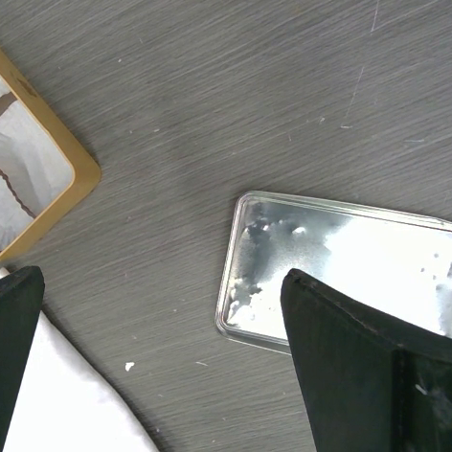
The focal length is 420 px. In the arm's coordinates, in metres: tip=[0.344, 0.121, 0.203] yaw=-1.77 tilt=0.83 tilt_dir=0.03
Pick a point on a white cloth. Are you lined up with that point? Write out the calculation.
White cloth: pixel (74, 416)
Going straight down, the gripper lands at: (219, 232)
Offset right in the picture ≈ -0.124 m
Offset up in the picture ≈ -0.164 m
Picture right, in the arm's axes = (cos(yaw), sin(yaw)) = (cos(-1.77), sin(-1.77)) = (-0.198, -0.980)
Picture up, in the arm's axes = (-sin(yaw), cos(yaw)) = (0.980, -0.198)
Move = offset right × picture right + offset up × picture up = -0.124 × (-0.198, -0.980) + (-0.164) × (0.980, -0.198) = (-0.136, 0.154) m
New position = tip + move = (0.344, 0.121) + (-0.136, 0.154) = (0.208, 0.275) m
Length of the move = √((-0.136)² + 0.154²) = 0.205 m
Lined up (within 0.02 m)? 0.205 ≥ 0.02, so no
